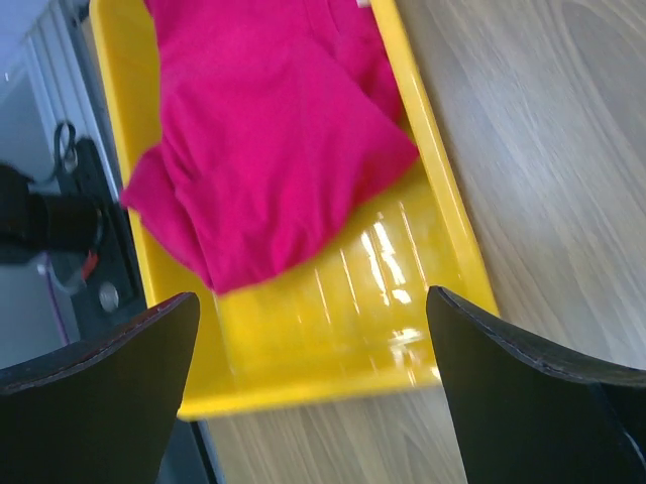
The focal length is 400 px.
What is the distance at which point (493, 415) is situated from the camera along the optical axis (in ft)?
0.304

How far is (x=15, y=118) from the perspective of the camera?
53.3cm

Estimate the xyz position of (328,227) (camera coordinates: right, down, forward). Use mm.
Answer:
(2, -12, 270)

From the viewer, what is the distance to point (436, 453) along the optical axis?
26.7cm

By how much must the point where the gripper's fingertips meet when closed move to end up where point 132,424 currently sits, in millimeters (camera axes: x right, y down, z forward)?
(-43, 25, -51)

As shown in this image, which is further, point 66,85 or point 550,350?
point 66,85

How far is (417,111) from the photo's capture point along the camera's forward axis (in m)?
0.209

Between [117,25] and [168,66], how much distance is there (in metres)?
0.079

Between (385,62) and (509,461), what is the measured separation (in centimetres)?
22.2

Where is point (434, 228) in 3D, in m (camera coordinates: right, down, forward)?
(0.073, -0.011, 0.266)

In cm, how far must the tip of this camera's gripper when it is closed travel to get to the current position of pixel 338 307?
15.5

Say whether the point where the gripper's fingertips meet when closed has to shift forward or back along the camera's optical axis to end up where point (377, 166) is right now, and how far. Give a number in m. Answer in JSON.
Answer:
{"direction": "forward", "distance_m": 0.092}

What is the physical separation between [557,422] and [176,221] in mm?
257

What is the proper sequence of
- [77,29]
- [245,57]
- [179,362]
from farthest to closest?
[77,29]
[245,57]
[179,362]

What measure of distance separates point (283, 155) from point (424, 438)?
0.714 feet

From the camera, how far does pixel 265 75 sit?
0.959ft

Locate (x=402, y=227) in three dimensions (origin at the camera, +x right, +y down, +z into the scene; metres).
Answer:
(0.054, -0.012, 0.277)

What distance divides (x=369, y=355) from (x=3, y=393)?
24.7 cm

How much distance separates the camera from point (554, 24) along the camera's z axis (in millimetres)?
234

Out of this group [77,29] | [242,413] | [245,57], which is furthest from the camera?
[77,29]

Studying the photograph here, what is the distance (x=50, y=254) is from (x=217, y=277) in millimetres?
300

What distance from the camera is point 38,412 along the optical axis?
0.221ft

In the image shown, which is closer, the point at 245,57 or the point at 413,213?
the point at 413,213

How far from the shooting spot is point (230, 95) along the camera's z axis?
0.299 meters

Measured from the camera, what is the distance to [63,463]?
7.3cm

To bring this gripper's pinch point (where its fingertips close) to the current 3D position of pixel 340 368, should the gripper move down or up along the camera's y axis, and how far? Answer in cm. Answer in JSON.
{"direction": "down", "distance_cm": 6.2}

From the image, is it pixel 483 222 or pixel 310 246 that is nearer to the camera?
pixel 483 222
